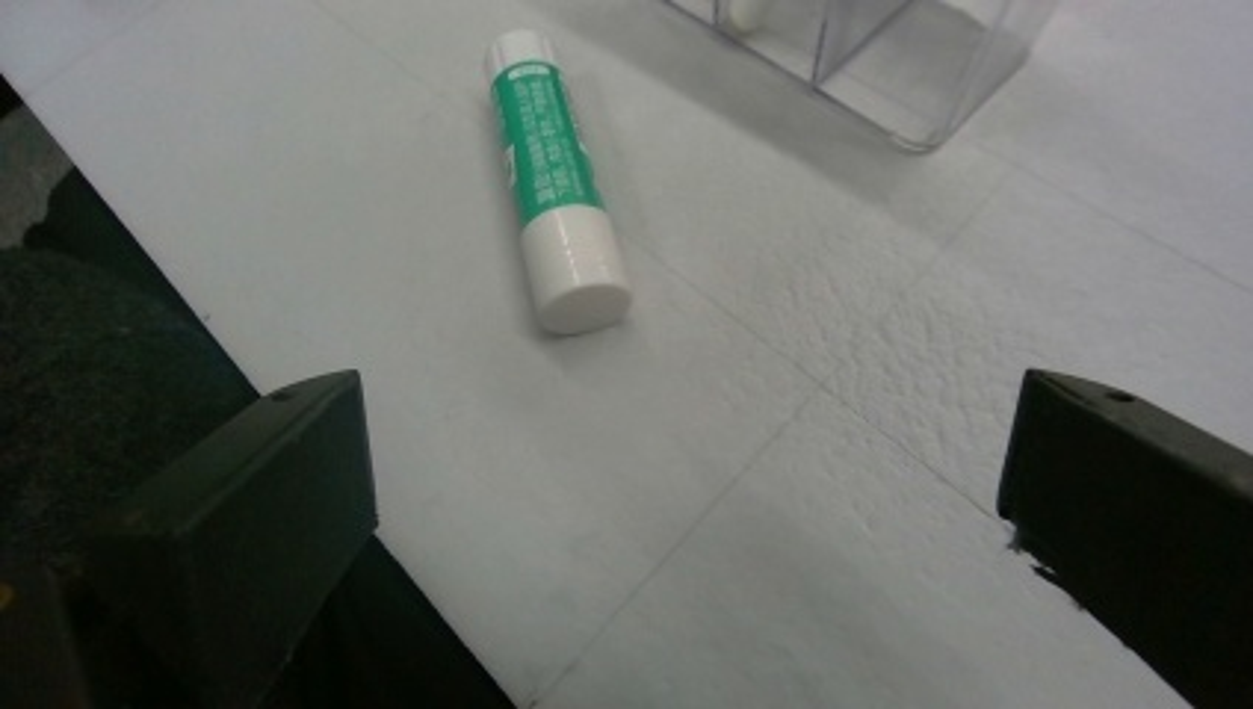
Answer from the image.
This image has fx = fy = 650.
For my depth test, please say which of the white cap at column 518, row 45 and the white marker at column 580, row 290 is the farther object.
In terms of distance to the camera, between the white cap at column 518, row 45 and the white marker at column 580, row 290 the larger belongs to the white cap.
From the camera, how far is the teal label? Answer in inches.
The camera depth at the teal label is 7.1 inches.
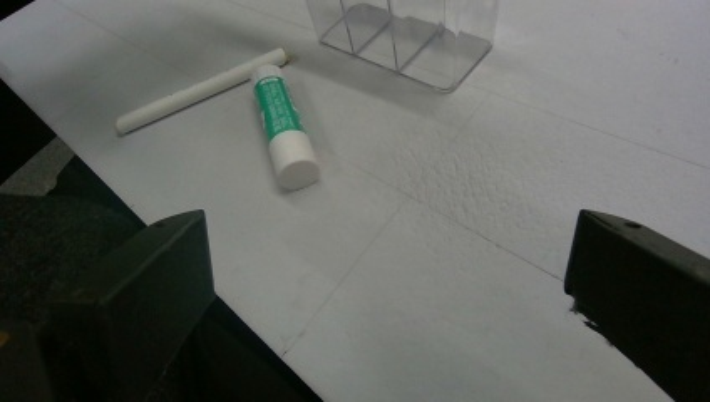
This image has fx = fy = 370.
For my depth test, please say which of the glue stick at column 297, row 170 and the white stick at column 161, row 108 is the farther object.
In terms of distance to the camera, between the glue stick at column 297, row 170 and the white stick at column 161, row 108 the larger belongs to the white stick.
